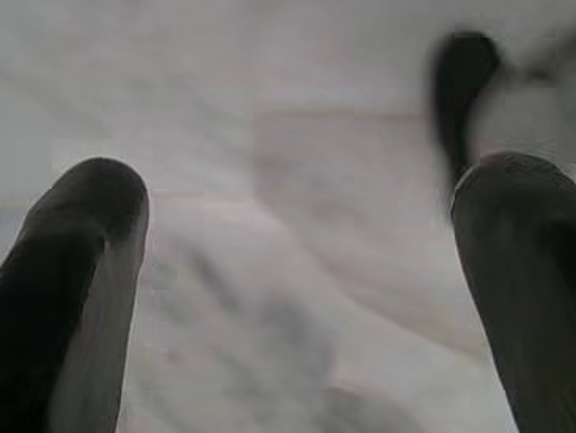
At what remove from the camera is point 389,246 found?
1.908ft

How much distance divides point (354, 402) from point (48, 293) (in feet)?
1.95

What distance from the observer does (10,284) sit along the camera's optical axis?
0.213 feet

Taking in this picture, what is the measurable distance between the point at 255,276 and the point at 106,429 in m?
0.53

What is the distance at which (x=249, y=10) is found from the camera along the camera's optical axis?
542mm

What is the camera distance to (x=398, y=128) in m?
0.55

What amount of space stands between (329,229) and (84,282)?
1.715ft

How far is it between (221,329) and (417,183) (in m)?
0.24

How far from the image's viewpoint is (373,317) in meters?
0.60

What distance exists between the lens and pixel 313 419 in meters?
0.64

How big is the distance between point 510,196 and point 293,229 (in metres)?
0.50

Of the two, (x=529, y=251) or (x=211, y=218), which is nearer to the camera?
(x=529, y=251)

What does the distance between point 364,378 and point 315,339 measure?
0.195 feet

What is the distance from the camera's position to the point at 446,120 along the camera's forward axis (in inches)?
21.06

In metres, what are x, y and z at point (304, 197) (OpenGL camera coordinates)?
(0.015, 0.017, -0.583)

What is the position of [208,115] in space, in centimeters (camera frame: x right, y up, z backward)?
(-7.3, 9.3, -57.8)

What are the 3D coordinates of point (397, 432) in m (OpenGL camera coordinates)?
(0.104, -0.206, -0.623)

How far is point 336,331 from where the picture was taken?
2.002ft

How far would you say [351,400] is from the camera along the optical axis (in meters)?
0.63

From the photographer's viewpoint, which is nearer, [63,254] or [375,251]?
[63,254]
